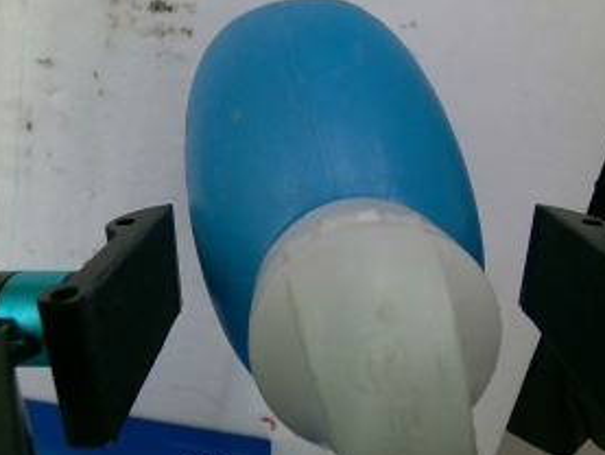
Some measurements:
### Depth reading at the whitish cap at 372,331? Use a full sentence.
From where the picture was taken, the whitish cap at 372,331 is about 0.044 metres away.

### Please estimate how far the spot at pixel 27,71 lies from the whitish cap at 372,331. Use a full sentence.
The straight-line distance between the spot at pixel 27,71 and the whitish cap at 372,331 is 0.242 metres.

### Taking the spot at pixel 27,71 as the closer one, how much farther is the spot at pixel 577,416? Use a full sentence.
Subtracting the depth of the spot at pixel 27,71 from that of the spot at pixel 577,416 gives 0.110 metres.

